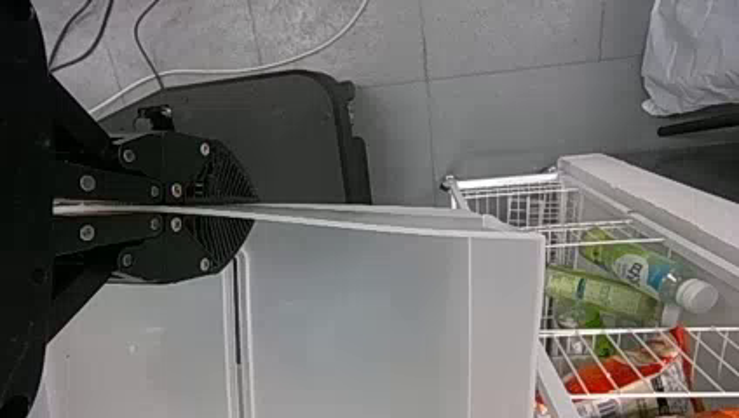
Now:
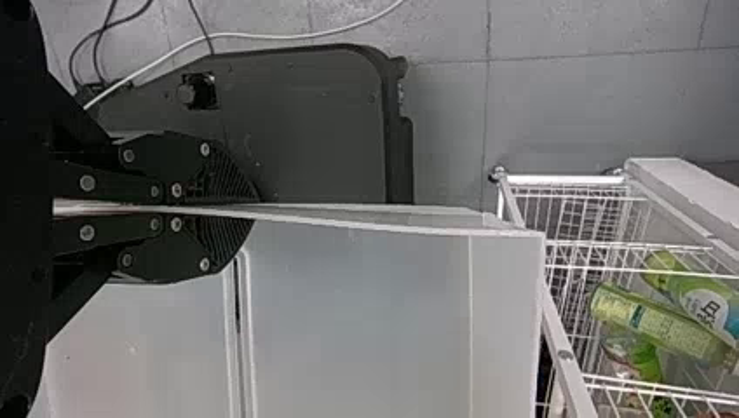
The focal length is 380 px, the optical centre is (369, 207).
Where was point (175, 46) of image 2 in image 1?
[124, 86]
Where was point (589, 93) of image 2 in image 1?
[519, 102]
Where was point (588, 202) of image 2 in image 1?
[530, 199]
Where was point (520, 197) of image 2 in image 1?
[470, 199]
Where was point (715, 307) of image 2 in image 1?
[638, 267]
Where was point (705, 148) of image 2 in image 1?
[619, 143]
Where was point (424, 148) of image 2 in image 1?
[378, 165]
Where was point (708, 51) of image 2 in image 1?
[608, 61]
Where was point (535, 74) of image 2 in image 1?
[470, 89]
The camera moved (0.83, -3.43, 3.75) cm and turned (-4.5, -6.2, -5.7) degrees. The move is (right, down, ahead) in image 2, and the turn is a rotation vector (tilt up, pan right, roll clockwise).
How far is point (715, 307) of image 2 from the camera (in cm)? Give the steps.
Match in image 1: (638, 267)
Lens distortion: small
With the camera's turn undone = (638, 267) rotated by (4.5, 6.2, 5.7) degrees = (694, 271)
Shift in y = 271 - 307 = -36 px
Pixels from centre = 271 - 207 = 64 px
Depth = (focal length * move down - pixels from centre * move ahead) / shift = (380 * (-3.43) - 64 * 3.75) / (-36) = (-1303.4 - 240) / (-36) = -1543.4 / (-36) = 42.9 cm
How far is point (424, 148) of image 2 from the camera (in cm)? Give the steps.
Match in image 1: (378, 165)
Lens distortion: small
With the camera's turn undone = (378, 165) rotated by (4.5, 6.2, 5.7) degrees = (425, 137)
Shift in y = 137 - 148 = -11 px
Pixels from centre = 137 - 207 = -70 px
Depth = (focal length * move down - pixels from centre * move ahead) / shift = (380 * (-3.43) - (-70) * 3.75) / (-11) = (-1303.4 - (-262.5)) / (-11) = -1040.9 / (-11) = 94.6 cm
